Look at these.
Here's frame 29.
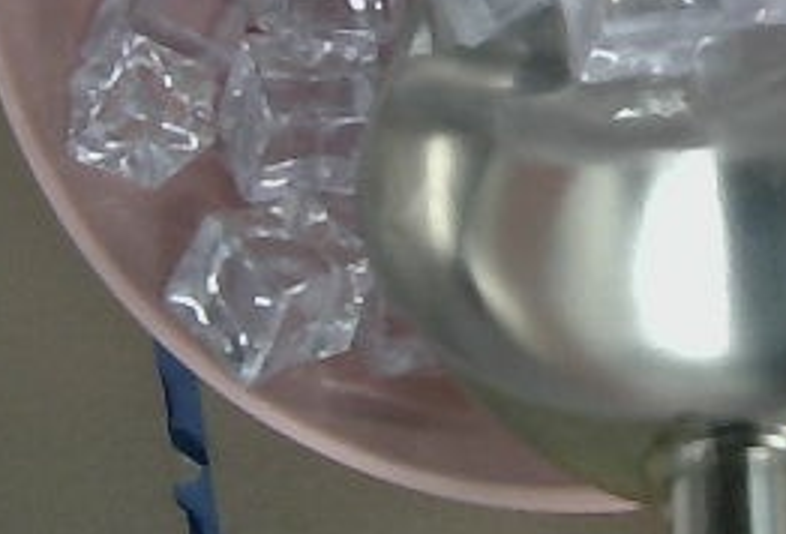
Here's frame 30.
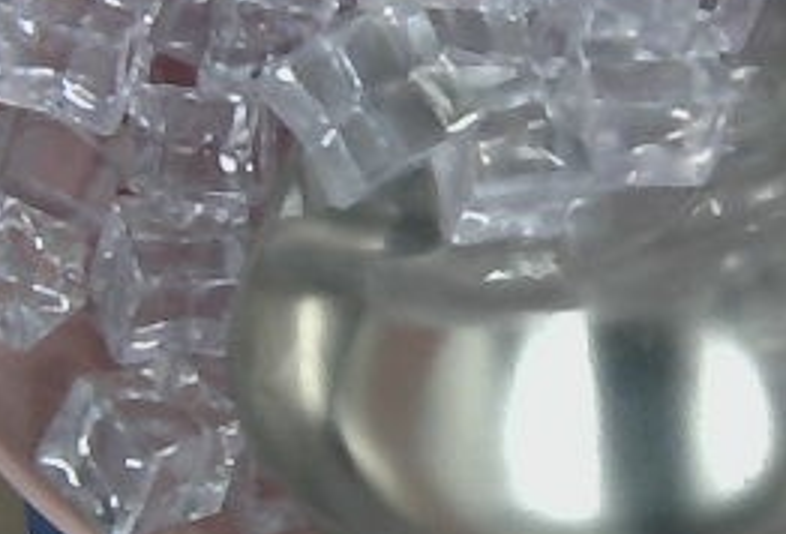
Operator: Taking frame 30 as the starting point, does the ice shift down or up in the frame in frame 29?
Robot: up
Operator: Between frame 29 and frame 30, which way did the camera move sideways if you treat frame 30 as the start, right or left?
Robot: left
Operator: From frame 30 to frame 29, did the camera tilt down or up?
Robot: down
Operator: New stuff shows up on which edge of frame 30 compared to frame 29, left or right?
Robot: right
